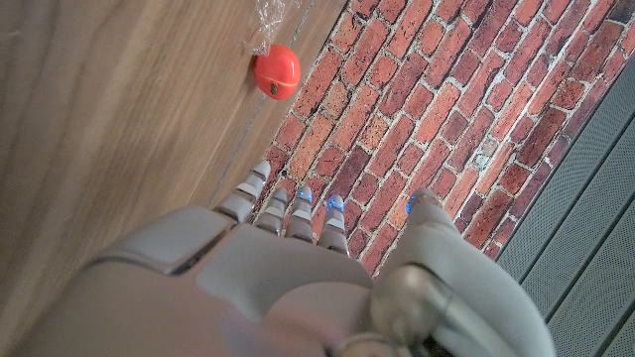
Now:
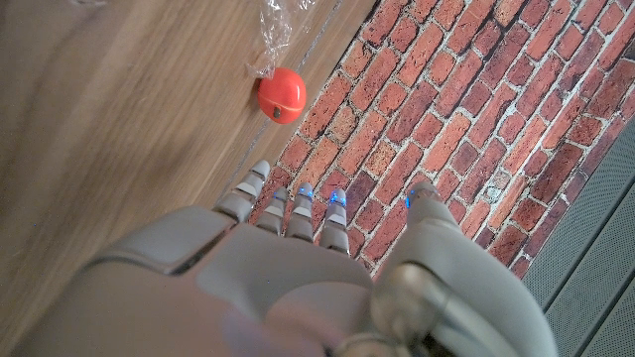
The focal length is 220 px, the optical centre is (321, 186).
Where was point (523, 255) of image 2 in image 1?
[509, 216]
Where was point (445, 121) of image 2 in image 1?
[436, 92]
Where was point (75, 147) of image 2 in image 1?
[108, 123]
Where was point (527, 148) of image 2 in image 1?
[514, 114]
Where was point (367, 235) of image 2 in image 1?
[363, 207]
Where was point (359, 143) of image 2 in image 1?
[353, 118]
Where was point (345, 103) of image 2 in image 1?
[337, 78]
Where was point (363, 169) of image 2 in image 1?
[357, 143]
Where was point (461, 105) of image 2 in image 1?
[451, 75]
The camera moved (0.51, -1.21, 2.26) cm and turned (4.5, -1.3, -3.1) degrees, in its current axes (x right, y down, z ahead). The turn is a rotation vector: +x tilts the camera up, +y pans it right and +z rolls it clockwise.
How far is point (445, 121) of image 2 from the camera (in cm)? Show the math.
In image 1: (436, 92)
Lens distortion: small, but non-square pixels can throw off triangulation
Depth by eye ~ 64.1 cm
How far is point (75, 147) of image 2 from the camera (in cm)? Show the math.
In image 1: (108, 123)
Lens distortion: small
With the camera's turn undone = (108, 123) rotated by (-4.5, 1.3, 3.1) degrees = (125, 132)
Disparity in x = 125 - 75 = 50 px
Pixels from centre = 125 - 321 = -196 px
Depth = (focal length * move right - pixels from centre * move ahead) / disparity = (220 * 0.51 - (-196) * 2.26) / 50 = (112.2 - (-442.96)) / 50 = 555.16 / 50 = 11.1 cm
